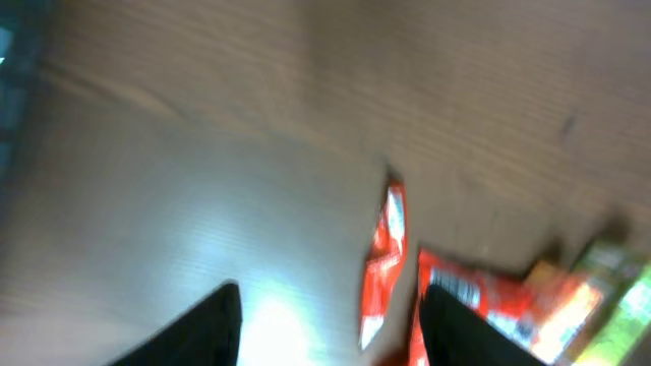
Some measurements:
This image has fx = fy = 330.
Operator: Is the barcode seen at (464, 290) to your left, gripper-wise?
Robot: No
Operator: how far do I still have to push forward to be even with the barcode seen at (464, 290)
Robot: 0.144 meters
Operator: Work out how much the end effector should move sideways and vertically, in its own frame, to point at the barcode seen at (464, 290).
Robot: 0.118 meters to the right; 0.136 meters down
